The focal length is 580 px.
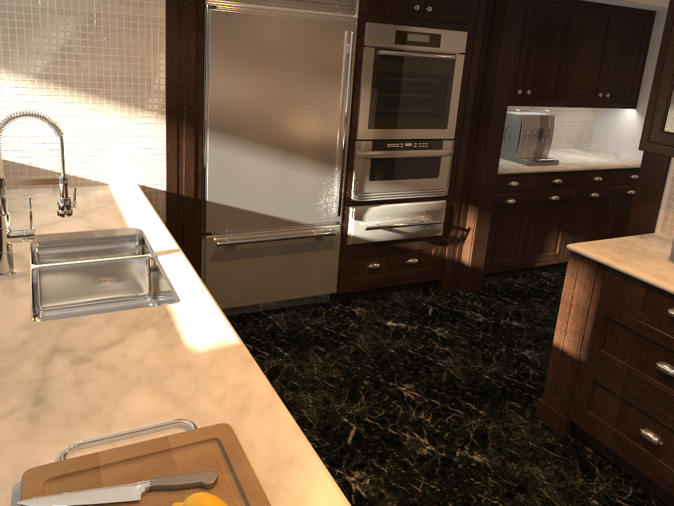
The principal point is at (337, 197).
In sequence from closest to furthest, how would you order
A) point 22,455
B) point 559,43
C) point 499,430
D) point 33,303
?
point 22,455 < point 33,303 < point 499,430 < point 559,43

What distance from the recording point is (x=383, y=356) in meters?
3.33

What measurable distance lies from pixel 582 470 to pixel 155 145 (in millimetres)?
2559

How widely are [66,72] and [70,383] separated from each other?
1.91m

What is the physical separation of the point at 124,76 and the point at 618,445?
2.86 meters

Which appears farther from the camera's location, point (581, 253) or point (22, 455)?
point (581, 253)

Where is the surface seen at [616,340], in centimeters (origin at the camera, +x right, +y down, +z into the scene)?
(119, 61, 248)

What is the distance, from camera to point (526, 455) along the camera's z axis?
2591 millimetres

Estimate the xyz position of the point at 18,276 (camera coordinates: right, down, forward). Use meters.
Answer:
(-1.03, 0.25, 1.88)

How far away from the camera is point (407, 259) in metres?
4.08

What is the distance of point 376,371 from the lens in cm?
317

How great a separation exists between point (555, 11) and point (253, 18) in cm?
253

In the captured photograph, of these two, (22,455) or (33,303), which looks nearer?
(22,455)

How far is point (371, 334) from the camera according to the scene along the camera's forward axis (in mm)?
3571

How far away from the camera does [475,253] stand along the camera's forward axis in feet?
13.8

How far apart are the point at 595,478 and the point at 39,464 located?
2.28 metres

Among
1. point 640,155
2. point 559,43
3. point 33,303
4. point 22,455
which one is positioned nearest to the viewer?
point 22,455

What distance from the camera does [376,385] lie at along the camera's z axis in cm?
304

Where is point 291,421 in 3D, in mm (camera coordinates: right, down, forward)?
(-98, 486, 1267)

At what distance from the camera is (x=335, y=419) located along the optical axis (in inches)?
108

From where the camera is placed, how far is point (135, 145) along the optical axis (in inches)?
119

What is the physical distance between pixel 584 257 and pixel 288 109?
1.77 metres

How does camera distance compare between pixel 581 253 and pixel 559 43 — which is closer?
pixel 581 253
